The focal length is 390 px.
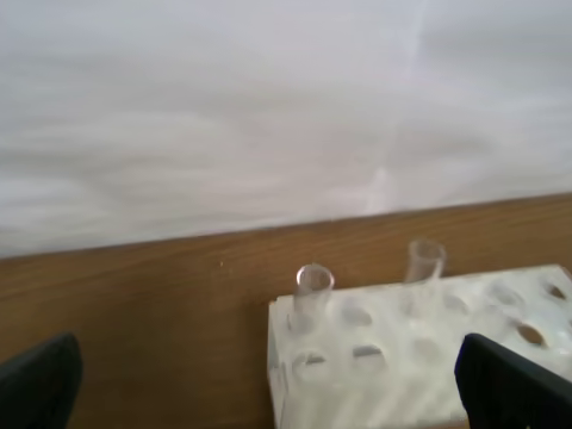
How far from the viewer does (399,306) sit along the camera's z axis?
21.3 centimetres

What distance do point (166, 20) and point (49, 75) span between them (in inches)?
3.33

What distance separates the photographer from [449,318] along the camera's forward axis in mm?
211

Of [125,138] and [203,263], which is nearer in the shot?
[125,138]

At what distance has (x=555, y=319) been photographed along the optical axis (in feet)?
0.71

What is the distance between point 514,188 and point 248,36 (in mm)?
328

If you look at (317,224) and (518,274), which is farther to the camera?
(317,224)

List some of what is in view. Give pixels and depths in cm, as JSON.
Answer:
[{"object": "rack", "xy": [441, 346], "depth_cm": 20.1}]

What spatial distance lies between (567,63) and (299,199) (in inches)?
9.76

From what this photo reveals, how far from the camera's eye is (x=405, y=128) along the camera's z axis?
337mm

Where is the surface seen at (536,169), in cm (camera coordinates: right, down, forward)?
(25.9, -4.6, 41.1)

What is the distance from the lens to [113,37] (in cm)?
23.4

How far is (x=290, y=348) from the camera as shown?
0.645 feet

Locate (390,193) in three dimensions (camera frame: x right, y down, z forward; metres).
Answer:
(0.102, -0.021, 0.387)

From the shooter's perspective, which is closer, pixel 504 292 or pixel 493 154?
pixel 504 292

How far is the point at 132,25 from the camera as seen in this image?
0.762 ft

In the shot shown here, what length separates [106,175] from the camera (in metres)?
0.30

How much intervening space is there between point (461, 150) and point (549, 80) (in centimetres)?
8.6
